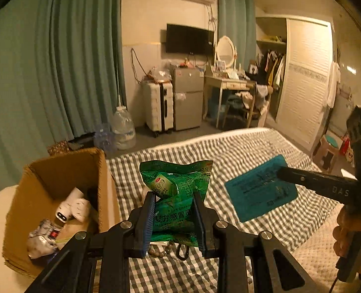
[request] At what distance from the camera does the spot at (182, 44) appear? Say it as you would aloud.
[reply] One hundred sixty-three centimetres
[request] How far from the camera would you say the open cardboard box located at (55, 176) is? Say it as you would aloud.
[reply] Twenty-seven centimetres
[request] Looking at this photo, what's the depth of the checked bedspread located at (252, 147)? Say it as you would aloud.
[reply] Fifty-six centimetres
